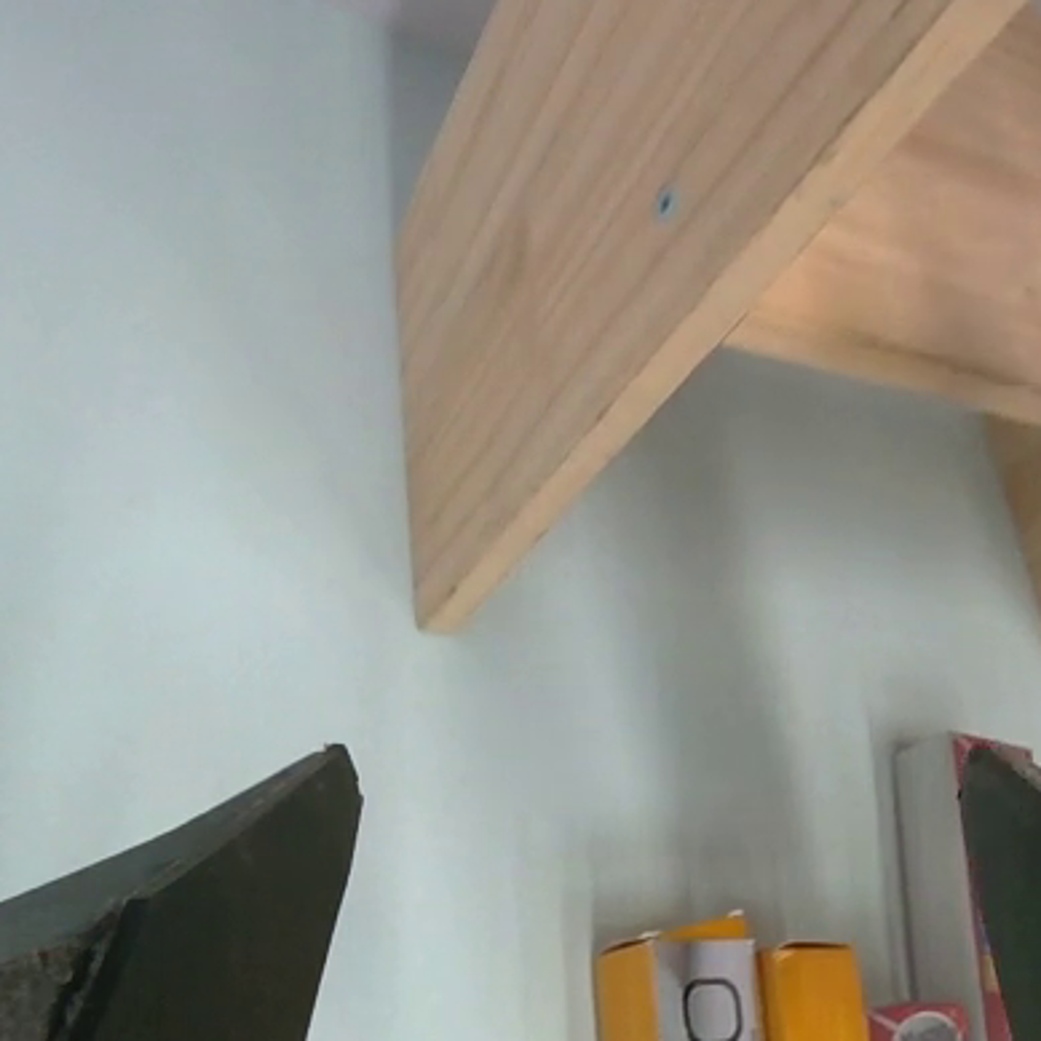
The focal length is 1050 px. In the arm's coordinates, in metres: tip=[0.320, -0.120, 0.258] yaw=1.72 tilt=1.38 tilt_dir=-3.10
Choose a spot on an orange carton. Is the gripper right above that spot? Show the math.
Orange carton: pixel (809, 983)
Going straight down, the gripper lands at: (290, 1004)
Offset right in the picture ≈ 0.179 m
Offset up in the picture ≈ 0.014 m
Picture right, in the arm's axes = (cos(yaw), sin(yaw)) = (cos(1.72), sin(1.72)) = (-0.149, 0.989)
Picture up, in the arm's axes = (-sin(yaw), cos(yaw)) = (-0.989, -0.149)
Move = offset right × picture right + offset up × picture up = 0.179 × (-0.149, 0.989) + 0.014 × (-0.989, -0.149) = (-0.041, 0.175) m
Goal = tip + move = (0.320, -0.120) + (-0.041, 0.175) = (0.279, 0.055) m
Length of the move = √((-0.041)² + 0.175²) = 0.180 m
Lined up (within 0.02 m)? 0.180 ≥ 0.02, so no
